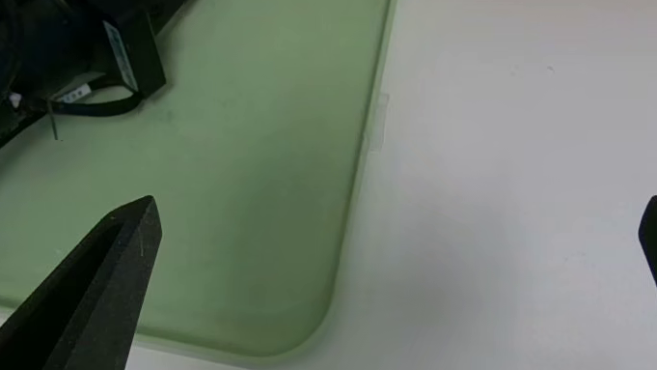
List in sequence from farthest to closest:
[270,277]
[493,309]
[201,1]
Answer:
[201,1] → [270,277] → [493,309]

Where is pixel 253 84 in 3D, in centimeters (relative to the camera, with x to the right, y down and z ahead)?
(-3.9, -5.2, 33.4)

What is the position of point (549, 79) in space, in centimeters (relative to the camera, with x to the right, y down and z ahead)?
(10.8, -5.1, 30.9)

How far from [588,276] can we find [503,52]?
119 mm

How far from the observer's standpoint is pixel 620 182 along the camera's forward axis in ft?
0.937

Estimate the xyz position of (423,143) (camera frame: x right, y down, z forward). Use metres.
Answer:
(0.046, -0.020, 0.309)

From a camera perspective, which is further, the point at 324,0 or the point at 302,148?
the point at 324,0

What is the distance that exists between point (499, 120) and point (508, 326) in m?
0.100

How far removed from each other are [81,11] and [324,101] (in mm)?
118

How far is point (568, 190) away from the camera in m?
0.288

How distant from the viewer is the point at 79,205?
12.88 inches

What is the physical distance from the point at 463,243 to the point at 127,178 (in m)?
0.174

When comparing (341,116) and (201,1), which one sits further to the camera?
(201,1)

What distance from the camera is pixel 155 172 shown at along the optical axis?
0.326 metres

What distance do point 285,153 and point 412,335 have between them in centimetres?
11.0

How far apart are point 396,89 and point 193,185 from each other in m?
0.114

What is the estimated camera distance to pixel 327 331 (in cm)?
28.5

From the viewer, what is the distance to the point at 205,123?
1.086 ft

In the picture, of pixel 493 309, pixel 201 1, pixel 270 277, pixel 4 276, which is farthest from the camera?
pixel 201 1

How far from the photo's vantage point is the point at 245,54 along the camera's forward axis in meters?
0.341

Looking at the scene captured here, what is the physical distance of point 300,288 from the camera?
293mm

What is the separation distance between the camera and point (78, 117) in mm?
345
